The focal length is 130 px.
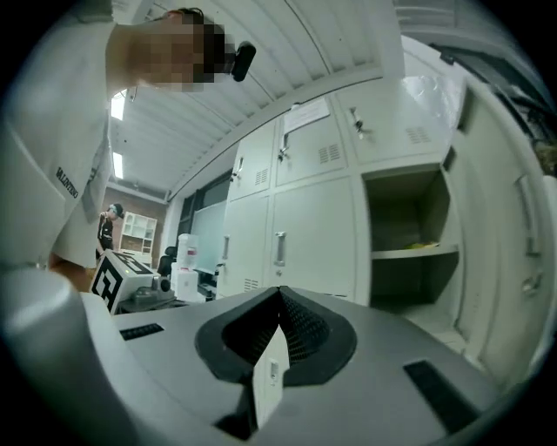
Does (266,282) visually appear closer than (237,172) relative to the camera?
Yes

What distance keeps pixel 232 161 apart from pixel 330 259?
2.23 m

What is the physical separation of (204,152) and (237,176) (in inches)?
84.07

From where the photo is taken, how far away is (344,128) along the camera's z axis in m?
0.37

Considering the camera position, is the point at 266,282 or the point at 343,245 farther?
the point at 266,282

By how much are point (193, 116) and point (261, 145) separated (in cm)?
171.6

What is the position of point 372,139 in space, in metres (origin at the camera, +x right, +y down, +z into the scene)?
(0.281, -0.252, 0.312)

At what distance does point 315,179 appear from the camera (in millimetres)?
399

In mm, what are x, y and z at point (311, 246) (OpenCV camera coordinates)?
(90, 65, 363)

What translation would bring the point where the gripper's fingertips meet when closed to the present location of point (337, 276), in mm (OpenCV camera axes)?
(154, 82, 199)

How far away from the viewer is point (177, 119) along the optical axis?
4.370ft

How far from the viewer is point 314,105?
1.536 ft

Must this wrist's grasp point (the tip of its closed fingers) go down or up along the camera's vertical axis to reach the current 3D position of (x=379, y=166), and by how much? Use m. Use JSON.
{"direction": "up", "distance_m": 0.206}

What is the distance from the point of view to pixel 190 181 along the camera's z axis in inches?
102.31

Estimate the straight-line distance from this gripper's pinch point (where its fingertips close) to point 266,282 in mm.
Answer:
347

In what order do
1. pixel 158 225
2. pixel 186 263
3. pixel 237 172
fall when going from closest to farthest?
pixel 237 172, pixel 186 263, pixel 158 225

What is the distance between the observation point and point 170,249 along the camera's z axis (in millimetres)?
1906

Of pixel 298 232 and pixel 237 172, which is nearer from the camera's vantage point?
pixel 298 232

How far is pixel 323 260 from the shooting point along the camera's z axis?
0.34 m

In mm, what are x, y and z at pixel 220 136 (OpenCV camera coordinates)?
(-933, -1382, 1782)

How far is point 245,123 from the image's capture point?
61.41 inches

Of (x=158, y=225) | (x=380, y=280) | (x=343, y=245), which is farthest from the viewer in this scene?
(x=158, y=225)

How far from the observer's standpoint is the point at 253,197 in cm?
54.7

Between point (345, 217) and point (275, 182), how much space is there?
0.29 meters

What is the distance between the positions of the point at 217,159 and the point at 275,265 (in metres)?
2.22

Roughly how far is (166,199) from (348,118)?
5.01 metres

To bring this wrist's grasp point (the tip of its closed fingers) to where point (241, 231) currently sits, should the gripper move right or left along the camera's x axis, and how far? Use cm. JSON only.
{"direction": "left", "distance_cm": 15.2}
